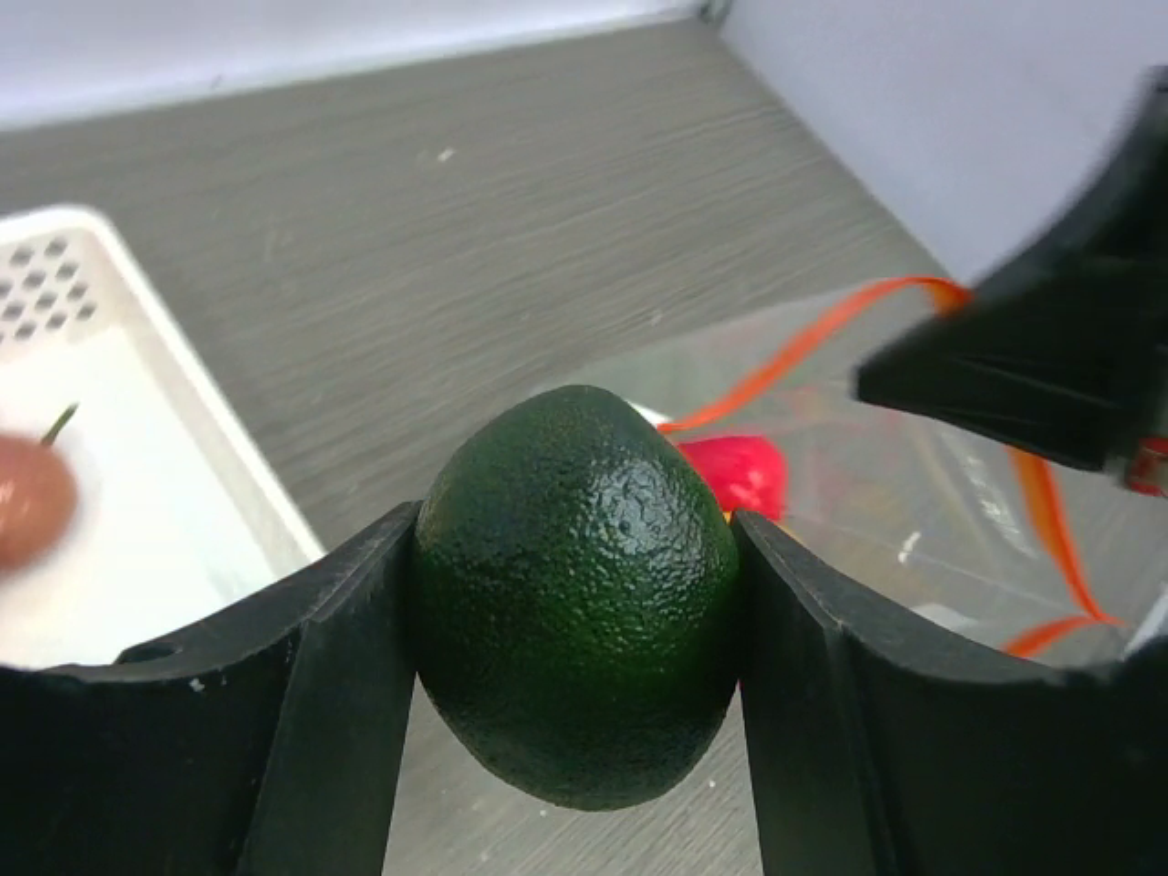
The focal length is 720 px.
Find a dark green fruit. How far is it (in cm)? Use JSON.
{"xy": [577, 601], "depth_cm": 10.6}
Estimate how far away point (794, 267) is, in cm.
62.4
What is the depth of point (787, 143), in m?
0.717
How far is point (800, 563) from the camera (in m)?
0.110
